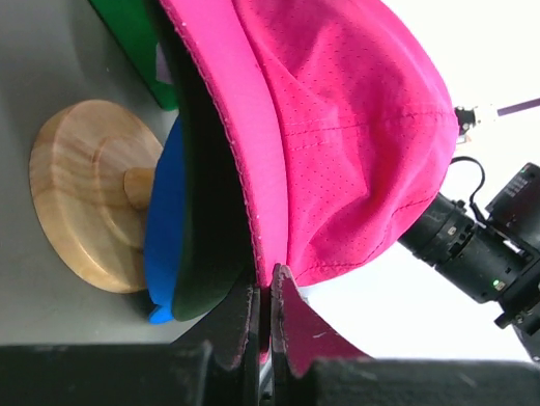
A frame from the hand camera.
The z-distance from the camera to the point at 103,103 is 0.324 metres.
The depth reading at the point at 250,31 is 0.166 metres.
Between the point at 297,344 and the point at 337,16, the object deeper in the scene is the point at 337,16.
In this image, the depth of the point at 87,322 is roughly 0.274 metres.
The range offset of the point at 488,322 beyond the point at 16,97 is 0.407 metres.
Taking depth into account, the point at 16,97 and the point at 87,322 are 0.160 metres apart.
